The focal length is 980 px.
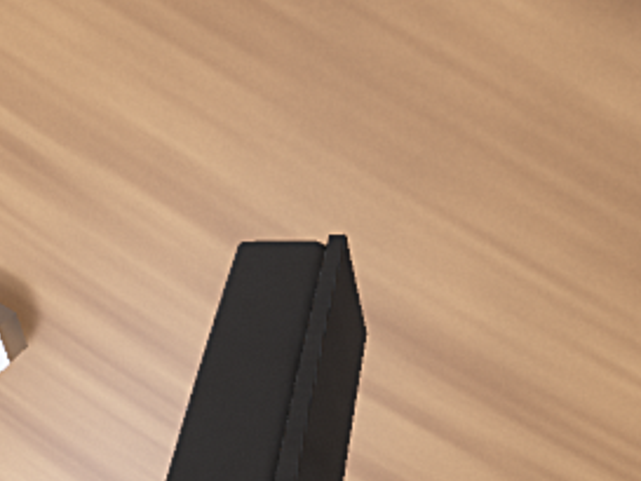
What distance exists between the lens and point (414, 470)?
0.546ft

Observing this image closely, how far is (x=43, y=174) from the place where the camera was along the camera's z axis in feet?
0.555

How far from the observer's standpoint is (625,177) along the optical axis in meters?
0.132

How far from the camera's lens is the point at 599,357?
0.475 ft

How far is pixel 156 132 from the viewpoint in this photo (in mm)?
157

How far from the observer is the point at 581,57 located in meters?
0.127
